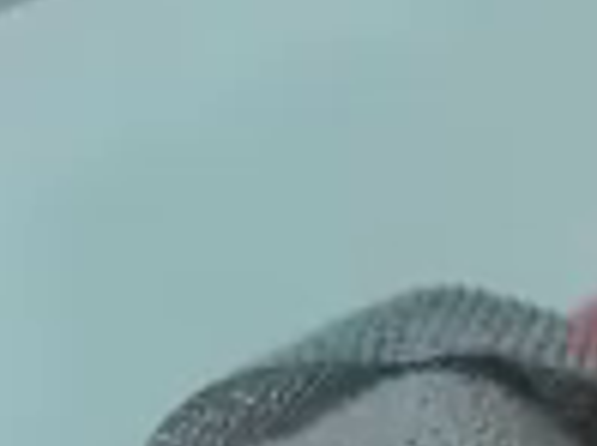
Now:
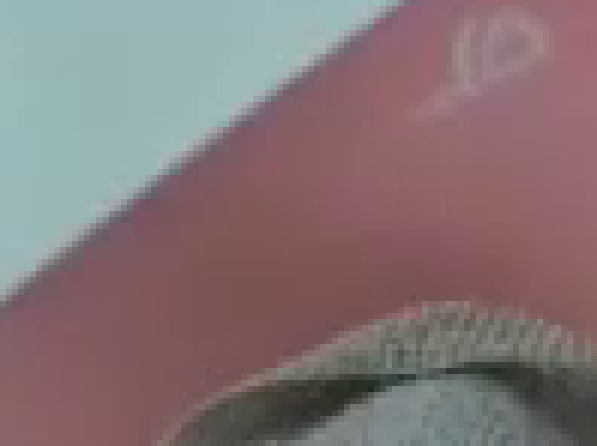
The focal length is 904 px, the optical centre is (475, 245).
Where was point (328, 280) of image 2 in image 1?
out of view
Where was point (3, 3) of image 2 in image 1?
out of view
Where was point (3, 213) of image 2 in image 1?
out of view
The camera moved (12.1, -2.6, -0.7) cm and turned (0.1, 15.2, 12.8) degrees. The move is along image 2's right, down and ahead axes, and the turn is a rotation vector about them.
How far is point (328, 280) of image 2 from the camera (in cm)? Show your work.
Match in image 1: out of view, so can't triangulate
Depth: about 19.7 cm
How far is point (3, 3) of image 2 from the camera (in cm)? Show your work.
Match in image 1: out of view, so can't triangulate
Depth: about 35.9 cm
